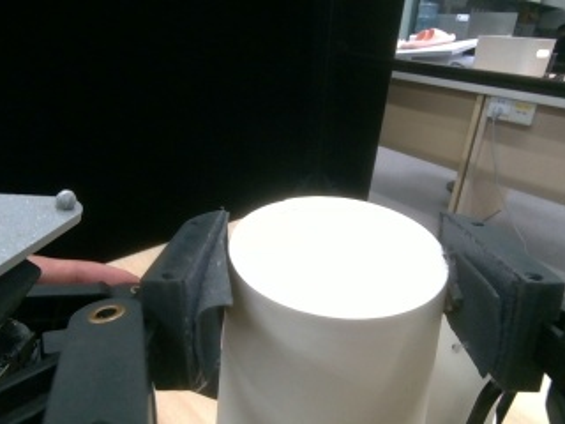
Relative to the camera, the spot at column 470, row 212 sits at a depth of 185.9 centimetres.
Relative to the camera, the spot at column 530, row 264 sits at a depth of 7.2 centimetres.
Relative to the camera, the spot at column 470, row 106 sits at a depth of 160.9 centimetres.
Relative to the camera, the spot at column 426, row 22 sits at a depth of 364.9 centimetres.
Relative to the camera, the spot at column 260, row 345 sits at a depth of 8.1 centimetres.
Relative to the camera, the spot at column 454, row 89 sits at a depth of 163.7 centimetres.
